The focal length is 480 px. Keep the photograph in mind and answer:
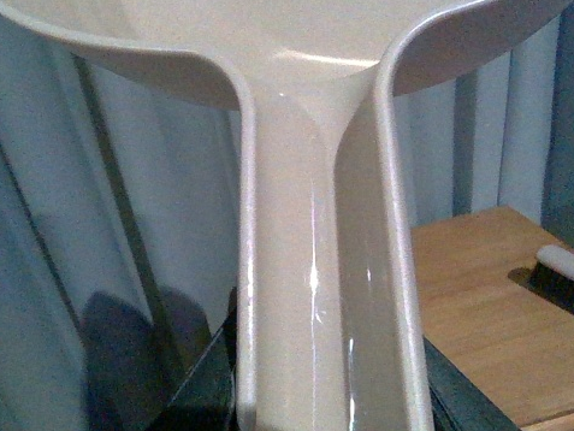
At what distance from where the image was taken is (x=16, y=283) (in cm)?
72.9

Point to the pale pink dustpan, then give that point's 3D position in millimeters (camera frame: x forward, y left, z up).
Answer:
(284, 29), at (179, 1, 70)

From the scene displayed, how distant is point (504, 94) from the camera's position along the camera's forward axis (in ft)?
2.529

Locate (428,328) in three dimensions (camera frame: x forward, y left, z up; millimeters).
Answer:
(618, -181, -144)

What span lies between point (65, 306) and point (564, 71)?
0.904 metres

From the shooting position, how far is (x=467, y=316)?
0.623 meters

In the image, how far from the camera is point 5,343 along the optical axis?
0.727m

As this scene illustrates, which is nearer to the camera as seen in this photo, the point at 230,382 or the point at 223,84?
the point at 230,382

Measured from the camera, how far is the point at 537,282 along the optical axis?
645mm

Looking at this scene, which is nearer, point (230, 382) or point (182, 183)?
point (230, 382)

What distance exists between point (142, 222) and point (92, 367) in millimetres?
316

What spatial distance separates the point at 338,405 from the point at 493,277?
2.187ft

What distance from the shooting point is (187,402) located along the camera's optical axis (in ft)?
0.235

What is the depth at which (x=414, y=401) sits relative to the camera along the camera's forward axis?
67mm

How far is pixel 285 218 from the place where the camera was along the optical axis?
9.4 cm

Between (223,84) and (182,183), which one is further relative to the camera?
(182,183)

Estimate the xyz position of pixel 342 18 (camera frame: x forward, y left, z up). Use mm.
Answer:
(174, -20, 71)

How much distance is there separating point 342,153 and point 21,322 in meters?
0.797
